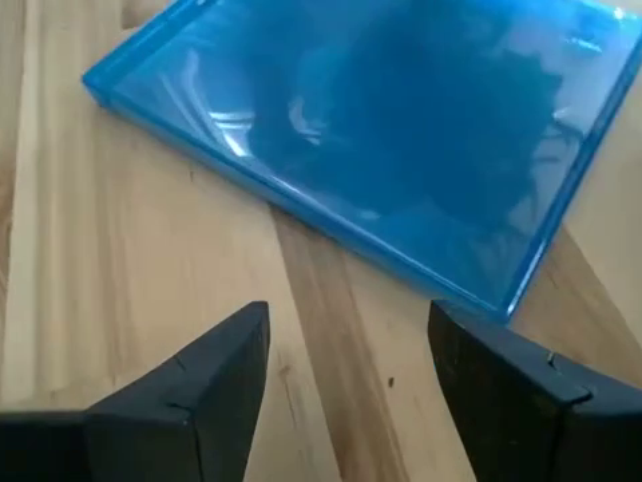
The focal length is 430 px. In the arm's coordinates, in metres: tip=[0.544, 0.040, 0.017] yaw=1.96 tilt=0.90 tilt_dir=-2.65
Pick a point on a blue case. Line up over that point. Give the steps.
Blue case: pixel (385, 147)
Going straight down, the gripper lands at: (357, 334)
Offset right in the picture ≈ 0.013 m
Offset up in the picture ≈ 0.065 m
Picture right, in the arm's axes = (cos(yaw), sin(yaw)) = (cos(1.96), sin(1.96)) = (-0.379, 0.925)
Picture up, in the arm's axes = (-sin(yaw), cos(yaw)) = (-0.925, -0.379)
Move = offset right * picture right + offset up * picture up = 0.013 * (-0.379, 0.925) + 0.065 * (-0.925, -0.379) = (-0.065, -0.013) m
Goal = tip + move = (0.544, 0.040) + (-0.065, -0.013) = (0.479, 0.027) m
Length of the move = sqrt((-0.065)^2 + (-0.013)^2) = 0.066 m
Lined up to begin with (within 0.02 m)? 0.066 >= 0.02, so no
